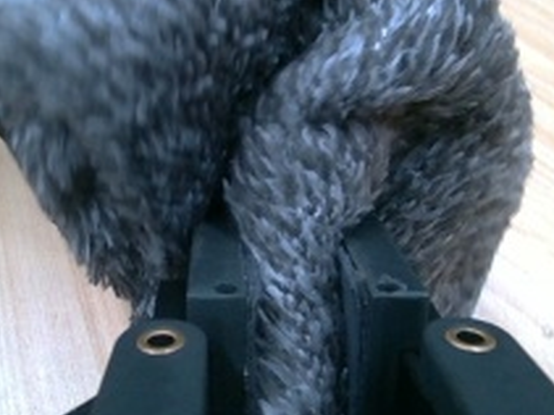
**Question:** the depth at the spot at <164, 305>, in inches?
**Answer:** 3.2

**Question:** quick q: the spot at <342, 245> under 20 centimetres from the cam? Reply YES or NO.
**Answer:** YES

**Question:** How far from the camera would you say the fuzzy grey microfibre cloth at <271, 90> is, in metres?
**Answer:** 0.086

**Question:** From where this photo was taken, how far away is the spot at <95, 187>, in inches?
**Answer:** 3.3

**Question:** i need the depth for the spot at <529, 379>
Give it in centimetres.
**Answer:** 6.4

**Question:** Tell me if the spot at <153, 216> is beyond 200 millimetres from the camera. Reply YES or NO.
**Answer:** NO

